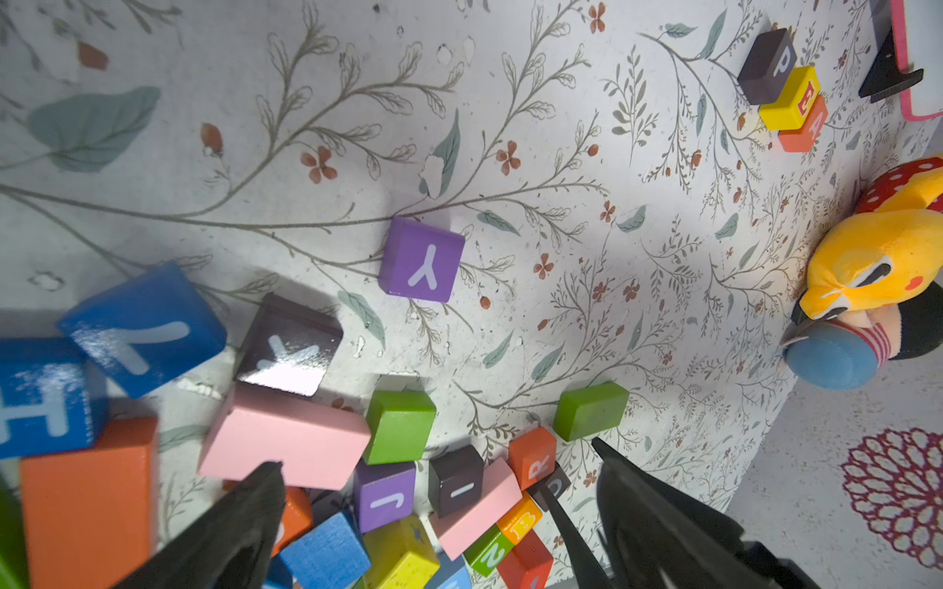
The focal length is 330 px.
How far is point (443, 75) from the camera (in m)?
0.133
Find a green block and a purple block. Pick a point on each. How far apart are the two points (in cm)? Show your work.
Green block: pixel (591, 410), depth: about 23.2 cm
Purple block: pixel (424, 250), depth: about 13.5 cm
Offset in the image plane: about 14.5 cm
Depth offset = 23.2 - 13.5 = 9.7 cm
Straight-line distance = sqrt(offset in the image plane^2 + depth offset^2) = sqrt(14.5^2 + 9.7^2) = 17.4 cm
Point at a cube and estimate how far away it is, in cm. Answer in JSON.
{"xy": [64, 397], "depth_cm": 9.6}
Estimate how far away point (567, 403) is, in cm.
23.2
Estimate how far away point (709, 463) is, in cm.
44.3
